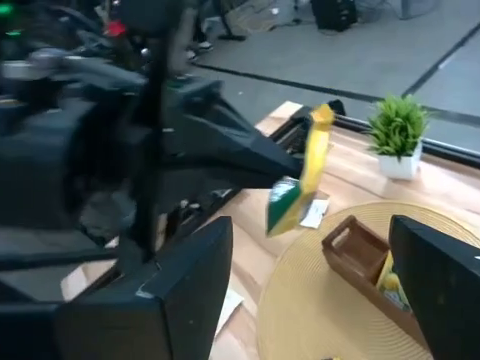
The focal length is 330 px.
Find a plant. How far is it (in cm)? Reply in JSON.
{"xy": [399, 121], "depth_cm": 54.0}
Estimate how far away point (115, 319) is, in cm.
4.4
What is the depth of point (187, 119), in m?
0.16
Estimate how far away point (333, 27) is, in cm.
352.2
